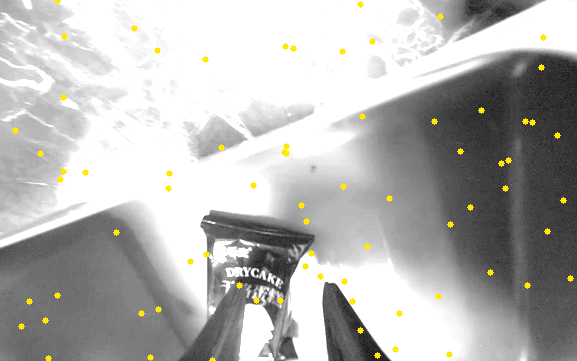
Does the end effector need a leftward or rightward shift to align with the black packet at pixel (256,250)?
left
